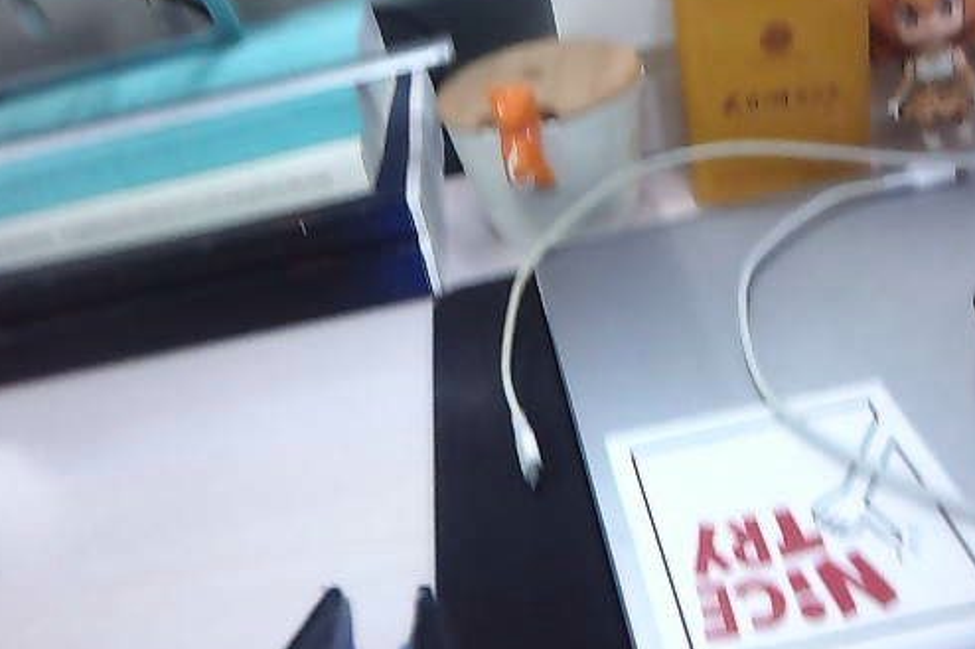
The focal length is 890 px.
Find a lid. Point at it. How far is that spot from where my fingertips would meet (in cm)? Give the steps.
Where the fingertips would meet: pixel (387, 600), depth: about 9.6 cm
Lid: pixel (571, 75), depth: about 44.0 cm
Forward = object depth - fingertip depth = 44.0 - 9.6 = 34.4 cm
Right of the fingertips: about 5.8 cm
Down from the fingertips: about -12.3 cm
Distance = sqrt(forward^2 + right^2 + down^2) = sqrt(34.4^2 + 5.8^2 + (-12.3)^2) = 37.0 cm
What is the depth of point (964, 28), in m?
0.419
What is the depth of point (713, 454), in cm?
29.0
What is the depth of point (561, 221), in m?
0.442
